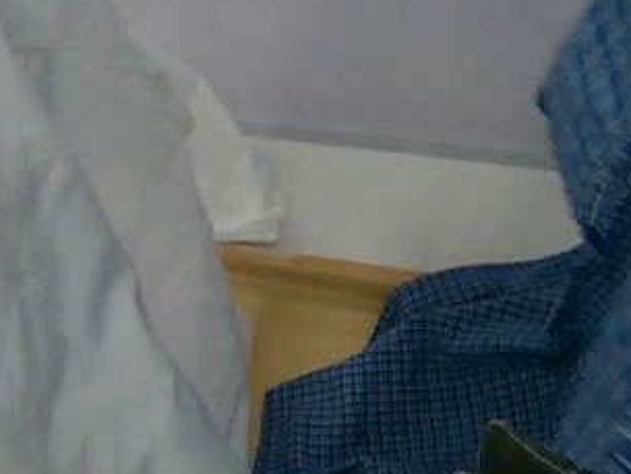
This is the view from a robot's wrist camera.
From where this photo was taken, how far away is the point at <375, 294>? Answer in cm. 64.9 centimeters
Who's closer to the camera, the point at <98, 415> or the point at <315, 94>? The point at <98, 415>
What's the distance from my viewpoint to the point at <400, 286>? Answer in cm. 63.3 centimeters
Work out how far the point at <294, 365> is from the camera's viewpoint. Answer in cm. 64.1 centimeters
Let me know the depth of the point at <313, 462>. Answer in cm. 56.1 centimeters
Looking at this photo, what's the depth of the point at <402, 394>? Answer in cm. 58.5 centimeters
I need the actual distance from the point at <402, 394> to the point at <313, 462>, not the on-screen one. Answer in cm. 8.1 centimeters
